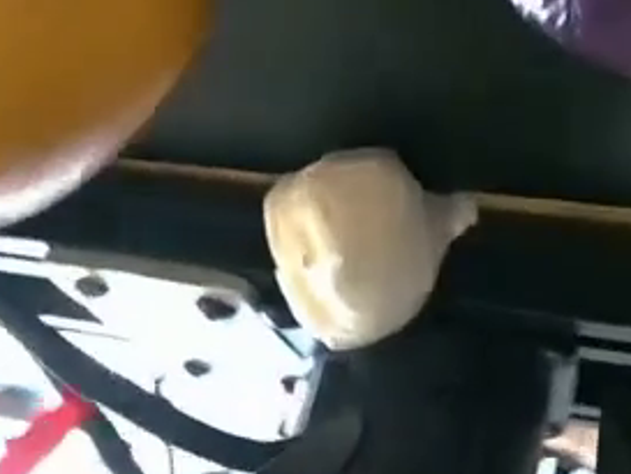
[request] Please tell me whether point (123, 227) or point (246, 8) is farther from the camera.
[reply] Point (123, 227).
[request] Depth reading at point (333, 338) in centimetres?
[reply] About 13.8 cm.
[request] Find the distance between point (539, 112) and the camera. Measure in centimetres.
[reply] About 11.6 cm.
[request] Is point (301, 336) farther from the camera than point (56, 77), or is it the other way around?
[reply] Point (301, 336).
[request] Looking at this photo, what's the depth of point (391, 3) in centimetres?
[reply] About 10.6 cm.
[request] Distance from point (539, 112) to point (246, 8) in centimetres?
[reply] About 4.7 cm.
